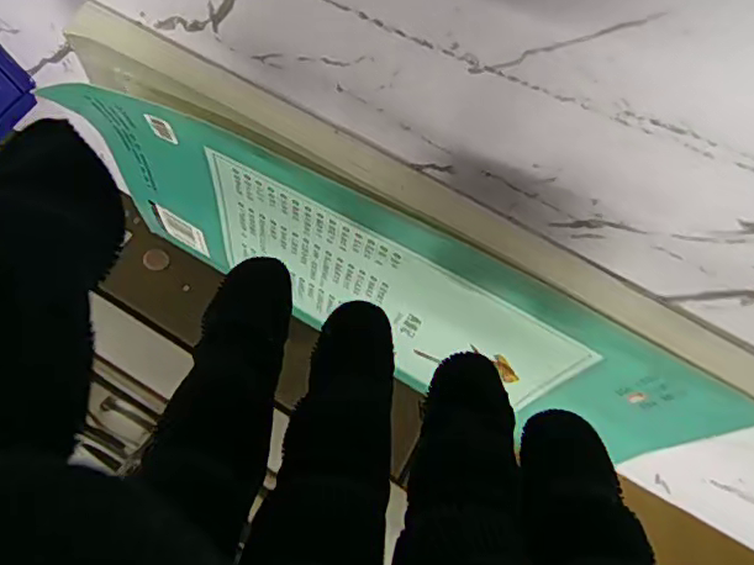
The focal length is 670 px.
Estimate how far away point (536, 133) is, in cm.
13.9
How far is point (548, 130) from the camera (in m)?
0.14
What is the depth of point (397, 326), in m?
0.23
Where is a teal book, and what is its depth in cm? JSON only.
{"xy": [232, 199], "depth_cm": 22.3}
